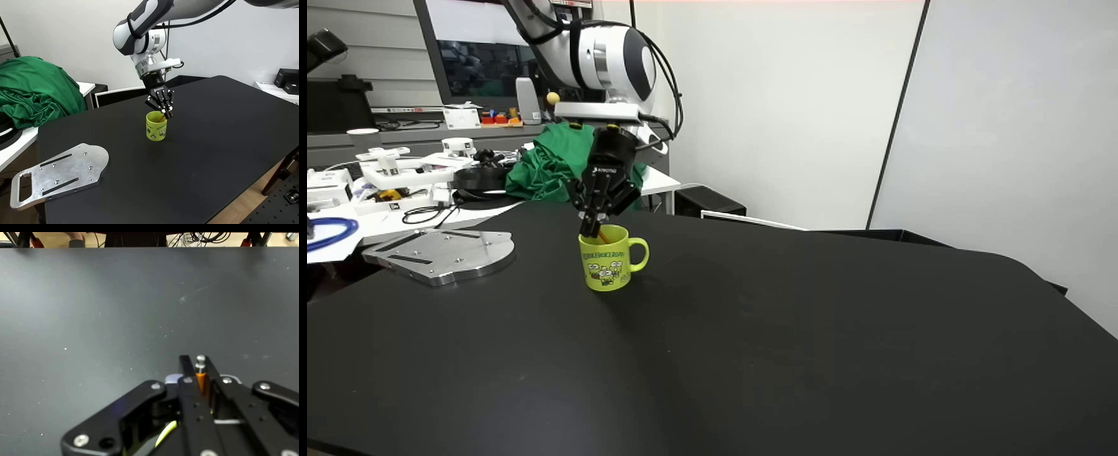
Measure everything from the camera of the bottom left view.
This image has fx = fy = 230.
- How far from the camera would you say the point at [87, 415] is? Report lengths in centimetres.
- The estimated depth of the point at [87, 415] from the camera is 28.3 cm.
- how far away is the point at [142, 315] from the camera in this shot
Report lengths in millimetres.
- The point at [142, 315] appears at a camera distance of 351 mm.
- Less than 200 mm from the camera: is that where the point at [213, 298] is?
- No
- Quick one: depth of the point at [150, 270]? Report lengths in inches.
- From where the picture was taken, the point at [150, 270] is about 15.5 in away.
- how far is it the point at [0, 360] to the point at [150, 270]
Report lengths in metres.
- A straight line from the point at [0, 360] to the point at [150, 270] would be 0.268 m long.
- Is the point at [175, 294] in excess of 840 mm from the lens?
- No
